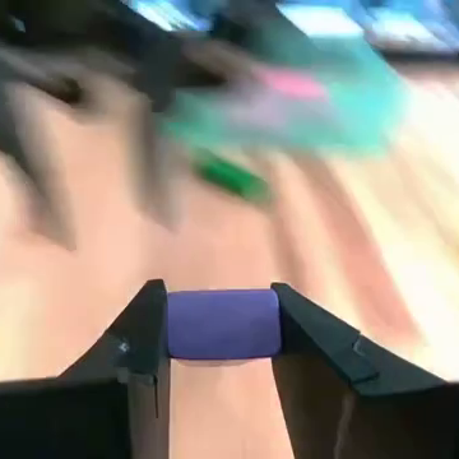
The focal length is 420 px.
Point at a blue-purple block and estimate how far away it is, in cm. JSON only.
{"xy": [219, 334], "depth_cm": 8.2}
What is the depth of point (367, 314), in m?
0.30
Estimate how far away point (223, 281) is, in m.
0.31
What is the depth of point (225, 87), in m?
0.22
